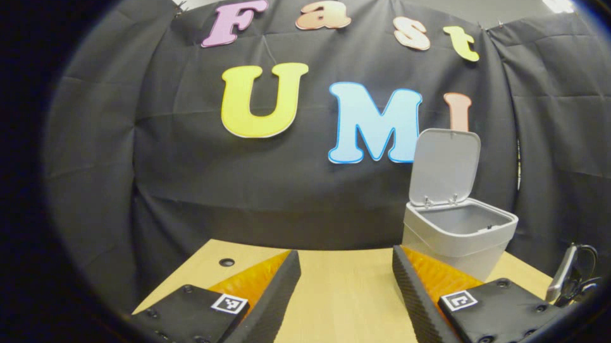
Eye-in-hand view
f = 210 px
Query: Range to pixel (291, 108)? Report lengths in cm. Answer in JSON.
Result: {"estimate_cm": 72.5}
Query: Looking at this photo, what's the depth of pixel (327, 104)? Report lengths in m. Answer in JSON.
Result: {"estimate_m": 0.720}
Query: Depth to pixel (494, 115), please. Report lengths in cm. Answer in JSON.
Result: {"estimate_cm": 71.2}
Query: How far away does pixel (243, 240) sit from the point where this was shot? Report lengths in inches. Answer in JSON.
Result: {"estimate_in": 31.8}
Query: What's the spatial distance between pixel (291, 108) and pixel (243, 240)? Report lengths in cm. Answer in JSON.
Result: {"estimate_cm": 64.4}
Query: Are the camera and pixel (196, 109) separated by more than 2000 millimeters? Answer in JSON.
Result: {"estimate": false}
